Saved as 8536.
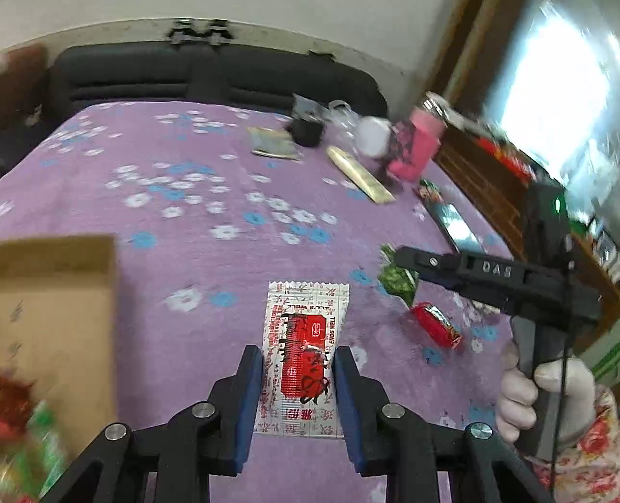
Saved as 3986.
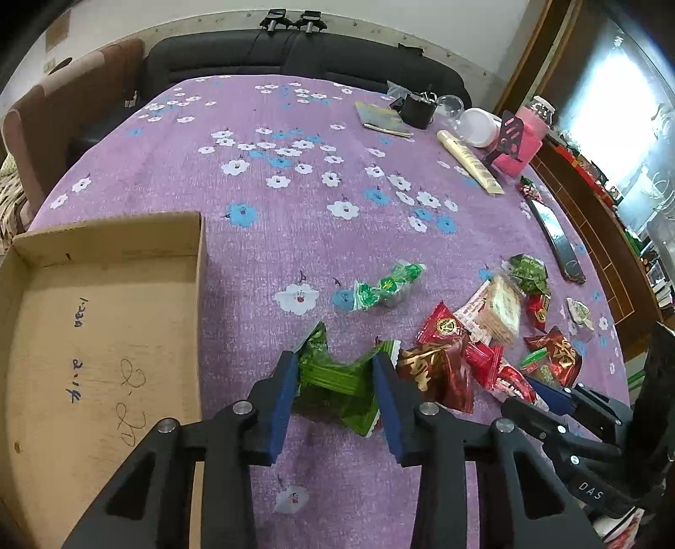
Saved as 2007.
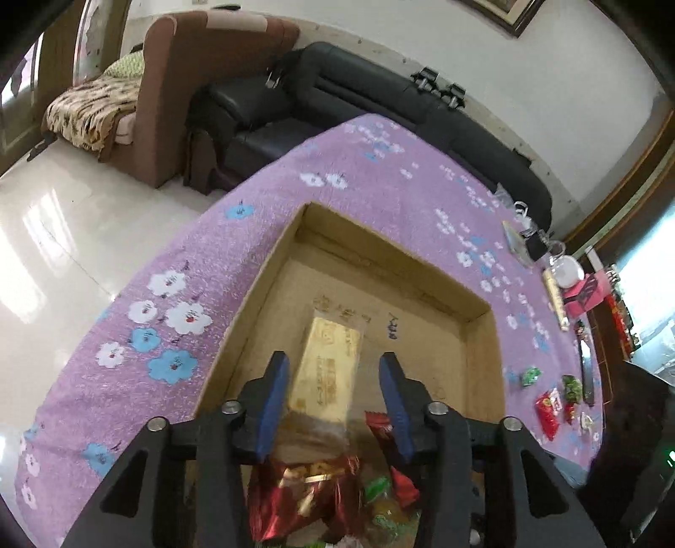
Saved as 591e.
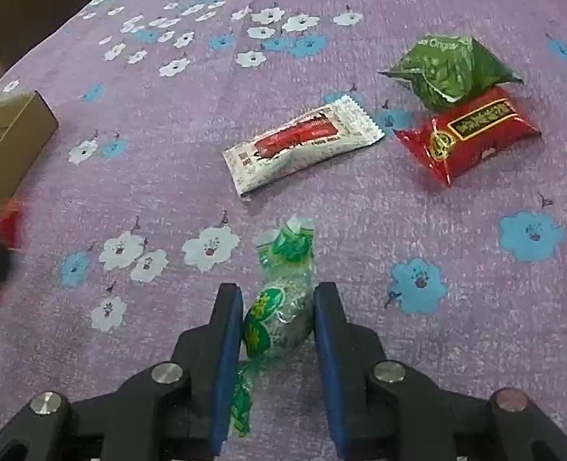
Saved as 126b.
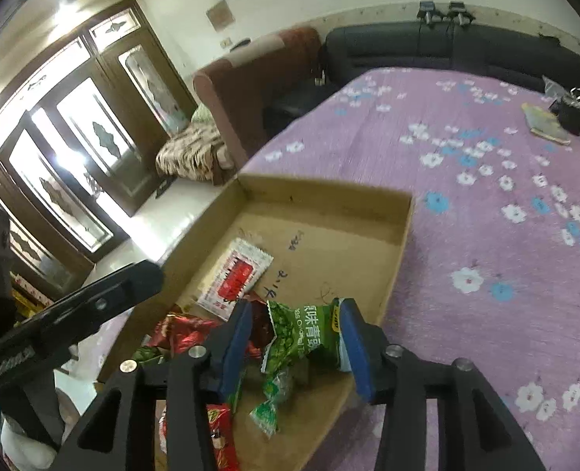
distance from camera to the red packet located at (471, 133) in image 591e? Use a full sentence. The range from the camera to the red packet located at (471, 133) in image 591e is 5.7 inches.
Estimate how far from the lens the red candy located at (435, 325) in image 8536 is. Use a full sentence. Along the camera's viewing axis, the red candy located at (435, 325) in image 8536 is 10.8 inches out.
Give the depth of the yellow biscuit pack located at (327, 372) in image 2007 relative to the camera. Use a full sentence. The depth at the yellow biscuit pack located at (327, 372) in image 2007 is 5.8 inches.
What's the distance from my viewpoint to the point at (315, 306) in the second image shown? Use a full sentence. The range from the camera to the point at (315, 306) in the second image shown is 6.5 inches.
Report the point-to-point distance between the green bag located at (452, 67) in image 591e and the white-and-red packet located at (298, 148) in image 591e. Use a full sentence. In the real scene, the green bag located at (452, 67) in image 591e and the white-and-red packet located at (298, 148) in image 591e are separated by 3.1 inches, point to point.
